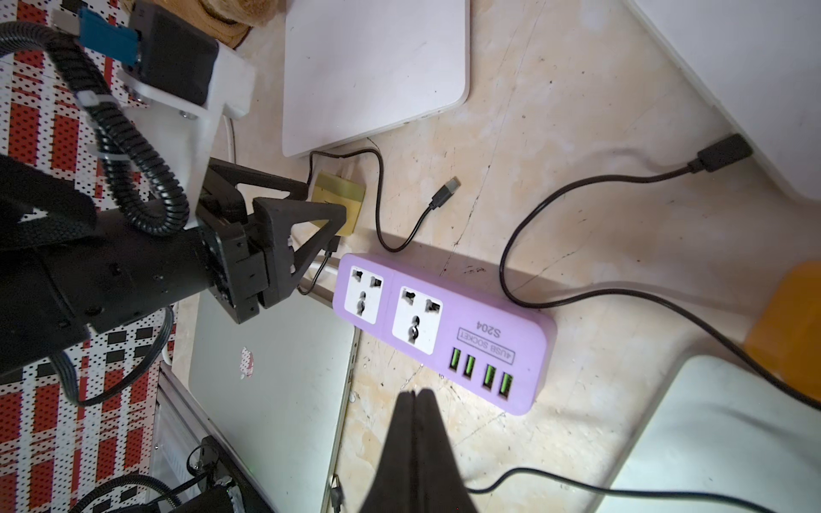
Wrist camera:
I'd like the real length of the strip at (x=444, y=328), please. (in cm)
About 14.8 centimeters.
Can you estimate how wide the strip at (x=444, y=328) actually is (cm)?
Around 7.5 centimeters across.
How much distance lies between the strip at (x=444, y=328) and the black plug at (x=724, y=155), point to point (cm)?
Estimated: 15.5 centimeters.
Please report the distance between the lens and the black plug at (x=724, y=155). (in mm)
About 128 millimeters from the camera.
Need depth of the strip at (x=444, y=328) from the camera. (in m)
0.178 meters.
